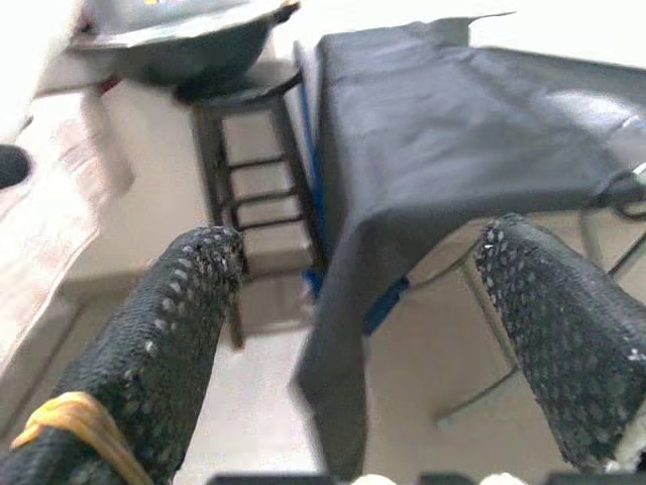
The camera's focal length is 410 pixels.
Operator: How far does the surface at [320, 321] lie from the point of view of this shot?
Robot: Approximately 36.2 centimeters
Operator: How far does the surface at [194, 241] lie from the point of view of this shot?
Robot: Approximately 8.7 centimeters
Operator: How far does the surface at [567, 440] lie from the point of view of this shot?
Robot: Approximately 7.1 centimeters
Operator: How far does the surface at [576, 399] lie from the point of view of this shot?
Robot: Approximately 6.7 centimeters
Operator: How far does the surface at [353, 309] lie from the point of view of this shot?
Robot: Approximately 36.1 centimeters
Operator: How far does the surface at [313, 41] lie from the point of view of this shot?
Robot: Approximately 92.1 centimeters
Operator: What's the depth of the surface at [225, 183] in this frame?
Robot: Approximately 90.8 centimeters
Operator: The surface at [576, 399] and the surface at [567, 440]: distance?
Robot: Approximately 0.9 centimeters
